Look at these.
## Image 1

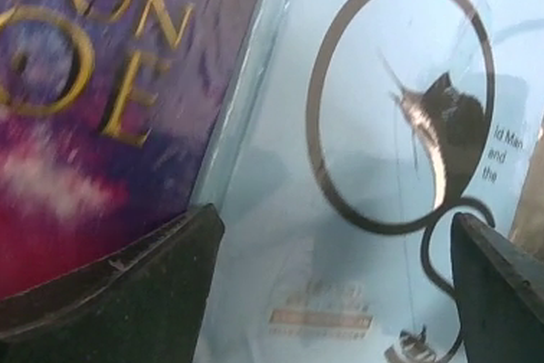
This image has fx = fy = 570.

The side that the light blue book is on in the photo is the right.
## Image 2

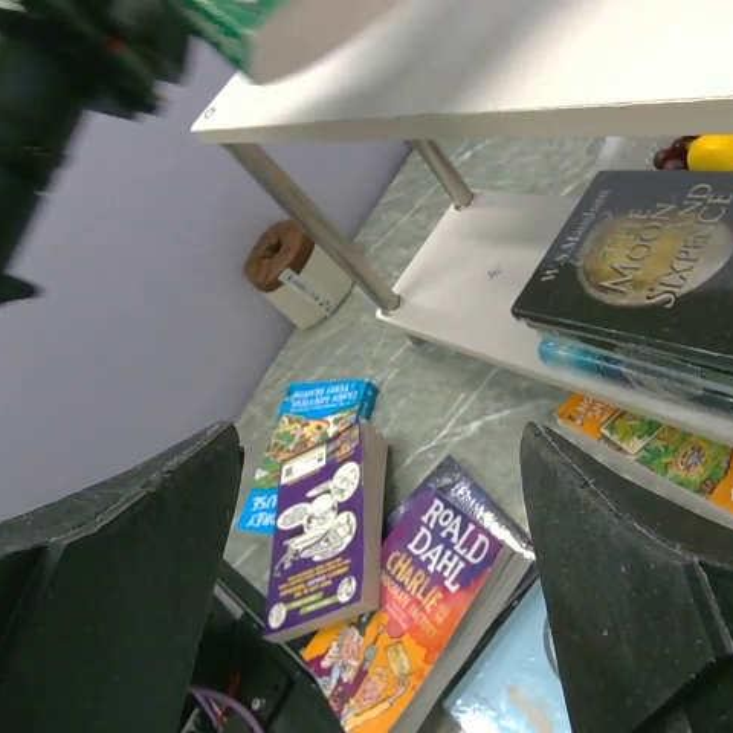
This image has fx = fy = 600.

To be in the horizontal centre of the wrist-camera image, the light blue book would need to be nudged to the left.
